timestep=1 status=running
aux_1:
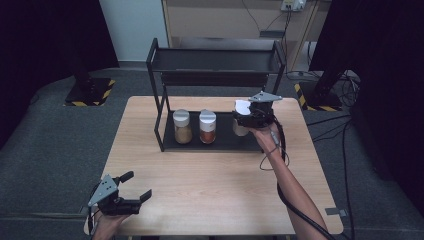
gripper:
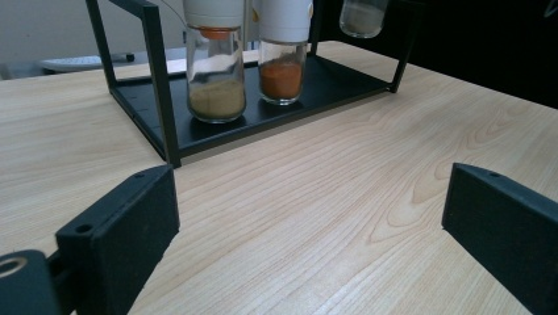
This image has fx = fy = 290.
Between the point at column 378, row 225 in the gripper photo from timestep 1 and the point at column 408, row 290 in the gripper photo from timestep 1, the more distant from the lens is the point at column 378, row 225 in the gripper photo from timestep 1.
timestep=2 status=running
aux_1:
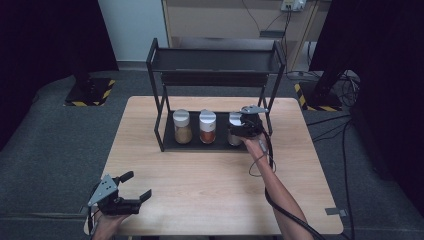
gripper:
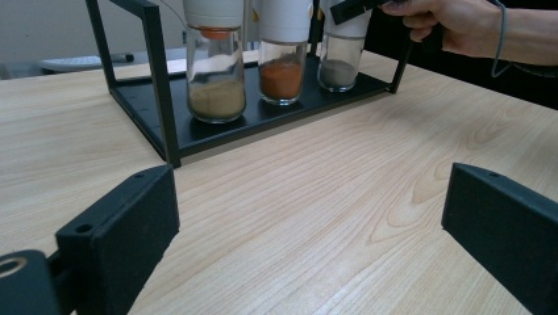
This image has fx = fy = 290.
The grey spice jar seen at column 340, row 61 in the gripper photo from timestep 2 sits 44.4 centimeters from the camera.
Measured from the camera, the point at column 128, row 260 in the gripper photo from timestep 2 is 6.7 centimeters away.
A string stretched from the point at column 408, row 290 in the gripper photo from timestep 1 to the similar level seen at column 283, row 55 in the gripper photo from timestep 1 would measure 30.0 centimeters.
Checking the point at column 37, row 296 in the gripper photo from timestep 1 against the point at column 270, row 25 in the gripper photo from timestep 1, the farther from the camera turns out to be the point at column 270, row 25 in the gripper photo from timestep 1.
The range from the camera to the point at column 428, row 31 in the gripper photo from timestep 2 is 42.8 centimeters.
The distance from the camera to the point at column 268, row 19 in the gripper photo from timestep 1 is 35.6 centimeters.
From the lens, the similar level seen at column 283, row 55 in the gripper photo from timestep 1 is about 37.5 centimeters away.
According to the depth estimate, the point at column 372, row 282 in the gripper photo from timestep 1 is 20.8 centimeters from the camera.
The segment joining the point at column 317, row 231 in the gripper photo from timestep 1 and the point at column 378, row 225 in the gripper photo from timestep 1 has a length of 5.7 centimeters.
